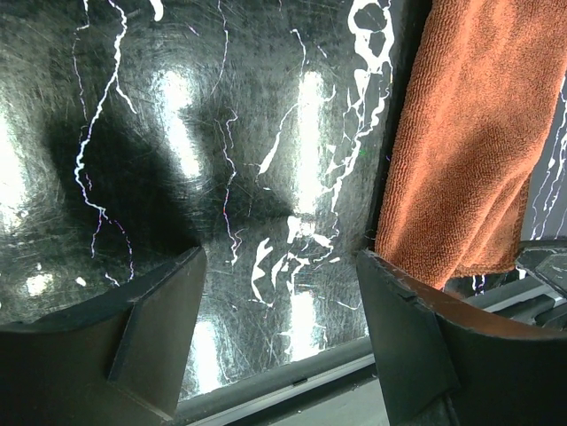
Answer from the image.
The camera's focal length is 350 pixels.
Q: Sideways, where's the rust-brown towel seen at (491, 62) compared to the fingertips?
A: About 11.0 cm right.
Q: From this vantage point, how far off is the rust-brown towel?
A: Roughly 18.0 cm from the viewpoint.
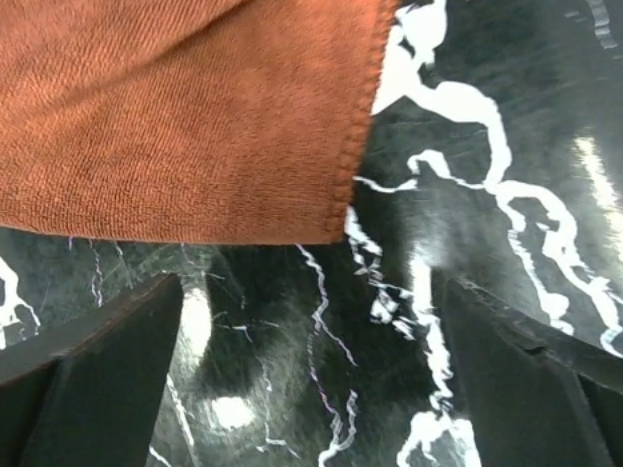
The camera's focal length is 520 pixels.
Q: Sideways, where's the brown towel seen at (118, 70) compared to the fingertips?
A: About 6.2 cm left.
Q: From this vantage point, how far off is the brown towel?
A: Roughly 16.2 cm from the viewpoint.
